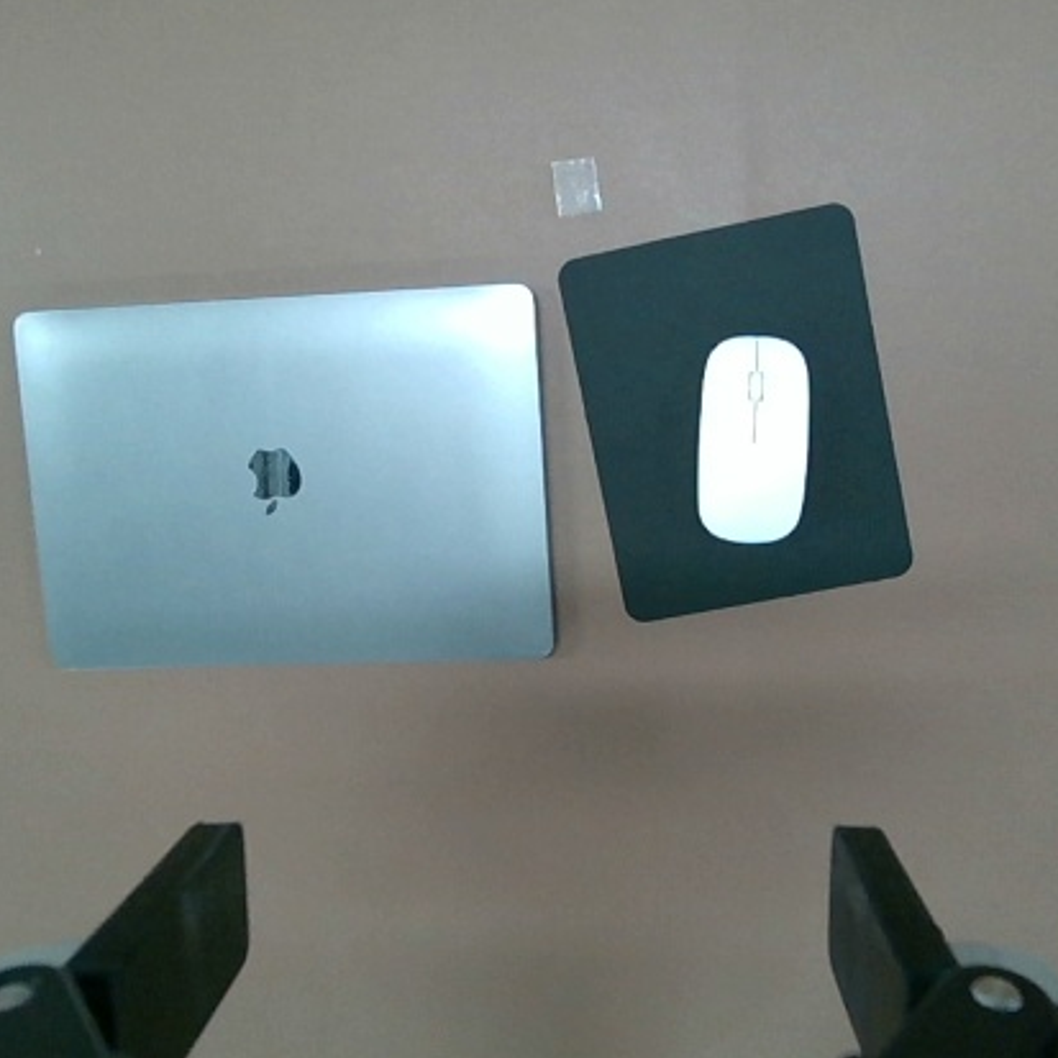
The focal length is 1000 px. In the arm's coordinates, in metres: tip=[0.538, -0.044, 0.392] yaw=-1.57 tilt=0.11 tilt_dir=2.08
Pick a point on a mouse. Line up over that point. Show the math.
Mouse: at (749, 439)
Where the gripper would land: (650, 485)
Offset right in the image ≈ 0.055 m
Offset up in the image ≈ 0.026 m
Image right, in the arm's axes = (cos(yaw), sin(yaw)) = (cos(-1.57), sin(-1.57)) = (0.001, -1.000)
Image up, in the arm's axes = (-sin(yaw), cos(yaw)) = (1.000, 0.001)
Move = offset right * image right + offset up * image up = 0.055 * (0.001, -1.000) + 0.026 * (1.000, 0.001) = (0.026, -0.055) m
Goal = tip + move = (0.538, -0.044) + (0.026, -0.055) = (0.564, -0.099) m
Length of the move = sqrt(0.026^2 + (-0.055)^2) = 0.061 m
Already lined up (within 0.02 m)? 0.061 >= 0.02, so no
